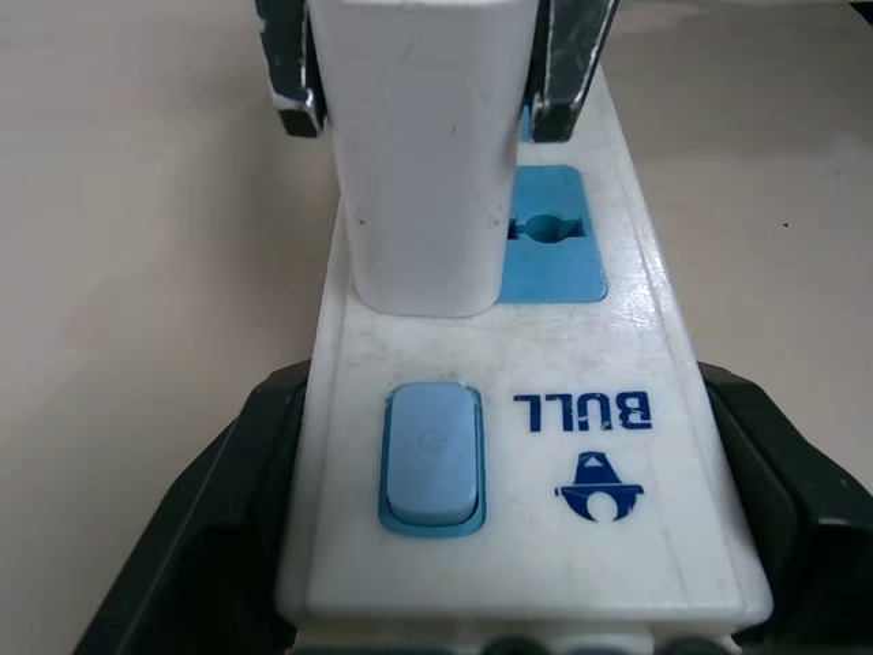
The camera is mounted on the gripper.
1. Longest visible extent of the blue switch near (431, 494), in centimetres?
2.0 centimeters
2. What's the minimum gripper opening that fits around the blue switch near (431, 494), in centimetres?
1.3 centimeters
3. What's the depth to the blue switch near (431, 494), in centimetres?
6.7 centimeters
